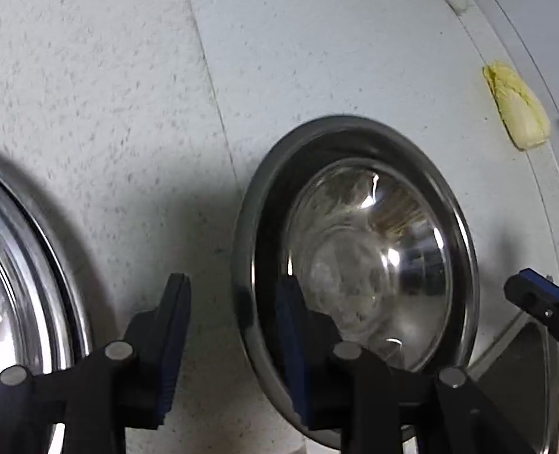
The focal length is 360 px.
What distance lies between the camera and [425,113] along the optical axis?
33.2 centimetres

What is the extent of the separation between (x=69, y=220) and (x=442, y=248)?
219mm

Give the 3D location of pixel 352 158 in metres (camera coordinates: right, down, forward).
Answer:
(0.041, -0.037, 0.196)

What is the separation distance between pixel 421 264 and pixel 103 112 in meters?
0.21

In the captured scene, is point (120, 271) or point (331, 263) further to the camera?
point (331, 263)

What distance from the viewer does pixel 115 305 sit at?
15.3 centimetres

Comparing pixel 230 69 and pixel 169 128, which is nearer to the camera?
pixel 169 128

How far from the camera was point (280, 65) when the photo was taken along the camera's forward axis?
0.24m

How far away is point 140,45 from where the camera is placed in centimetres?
18.6

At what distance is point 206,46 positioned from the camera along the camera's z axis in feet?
0.69

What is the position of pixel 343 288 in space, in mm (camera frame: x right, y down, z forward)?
(38, 36, 205)

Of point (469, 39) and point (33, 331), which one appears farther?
point (469, 39)

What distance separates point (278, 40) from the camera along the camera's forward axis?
0.25m

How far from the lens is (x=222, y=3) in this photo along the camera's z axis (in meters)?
0.23

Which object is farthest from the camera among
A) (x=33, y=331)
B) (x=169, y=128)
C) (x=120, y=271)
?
(x=169, y=128)

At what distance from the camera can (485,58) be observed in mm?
511

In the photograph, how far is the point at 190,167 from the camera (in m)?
0.19

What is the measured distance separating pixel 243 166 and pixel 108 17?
0.13m

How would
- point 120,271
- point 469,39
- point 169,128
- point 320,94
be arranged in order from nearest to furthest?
1. point 120,271
2. point 169,128
3. point 320,94
4. point 469,39

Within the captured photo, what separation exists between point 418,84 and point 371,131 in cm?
20.2

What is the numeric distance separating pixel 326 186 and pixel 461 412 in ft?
0.47

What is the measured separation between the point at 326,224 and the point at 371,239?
3.7 cm

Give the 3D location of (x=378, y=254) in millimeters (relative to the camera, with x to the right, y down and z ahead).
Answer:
(62, 18, 220)
